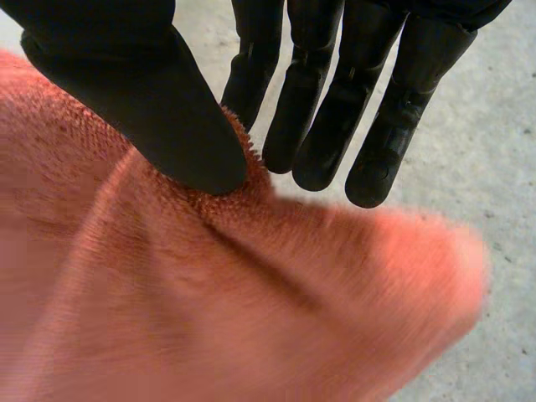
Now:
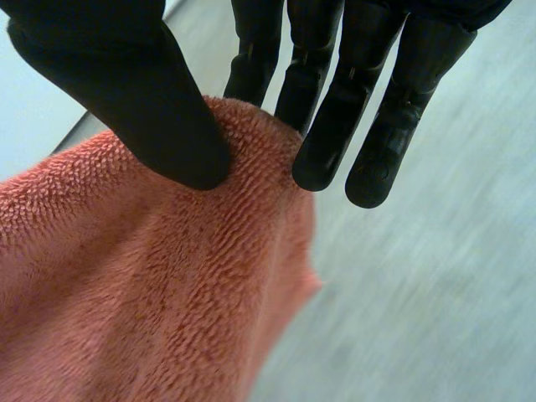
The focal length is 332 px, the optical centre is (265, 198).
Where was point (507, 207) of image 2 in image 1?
[427, 154]
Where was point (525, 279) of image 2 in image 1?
[434, 210]
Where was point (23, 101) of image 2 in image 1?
out of view
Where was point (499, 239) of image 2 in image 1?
[419, 179]
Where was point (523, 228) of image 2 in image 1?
[437, 171]
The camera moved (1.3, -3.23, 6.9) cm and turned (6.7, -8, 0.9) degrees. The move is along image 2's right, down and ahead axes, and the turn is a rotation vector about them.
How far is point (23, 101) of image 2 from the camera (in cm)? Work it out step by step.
In image 1: out of view, so can't triangulate
Depth ≈ 69.8 cm
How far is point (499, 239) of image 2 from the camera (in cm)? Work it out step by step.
In image 1: (419, 179)
Lens distortion: small
With the camera's turn undone = (419, 179) rotated by (-6.7, 8, -0.9) degrees = (480, 215)
Parallax in y = 215 − 239 = -24 px
Pixels from centre = 215 − 198 = 17 px
Depth = (focal length × move down − pixels from centre × move ahead) / parallax = (332 × (-3.23) − 17 × 6.9) / (-24) = (-1072.36 − 117.3) / (-24) = -1189.66 / (-24) = 49.6 cm
